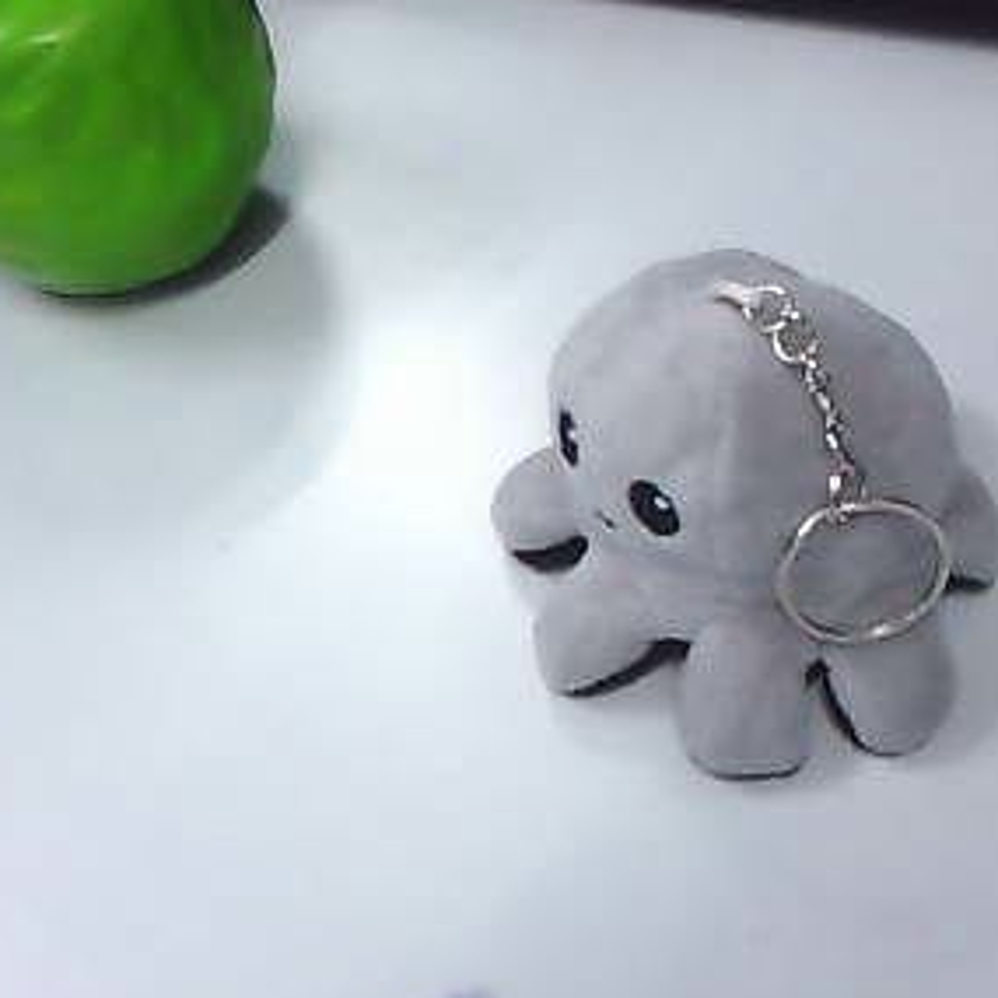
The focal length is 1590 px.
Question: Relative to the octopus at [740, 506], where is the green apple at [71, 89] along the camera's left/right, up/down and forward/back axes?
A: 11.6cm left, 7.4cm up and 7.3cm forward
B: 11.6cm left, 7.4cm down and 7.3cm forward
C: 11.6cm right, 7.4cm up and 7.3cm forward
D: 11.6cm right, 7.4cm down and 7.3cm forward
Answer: A: 11.6cm left, 7.4cm up and 7.3cm forward

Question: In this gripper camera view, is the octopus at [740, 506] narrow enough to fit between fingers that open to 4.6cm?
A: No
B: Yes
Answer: A: No

